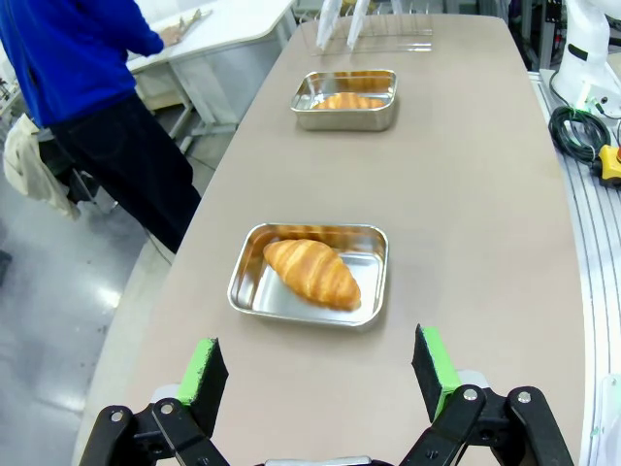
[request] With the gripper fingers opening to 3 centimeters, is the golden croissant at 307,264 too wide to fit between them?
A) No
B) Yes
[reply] B) Yes
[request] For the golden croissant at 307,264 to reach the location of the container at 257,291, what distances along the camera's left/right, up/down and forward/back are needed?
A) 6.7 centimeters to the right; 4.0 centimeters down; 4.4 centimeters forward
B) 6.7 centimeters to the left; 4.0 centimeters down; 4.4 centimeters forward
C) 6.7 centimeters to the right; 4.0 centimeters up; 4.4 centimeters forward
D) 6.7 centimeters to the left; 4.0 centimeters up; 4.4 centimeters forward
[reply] B) 6.7 centimeters to the left; 4.0 centimeters down; 4.4 centimeters forward
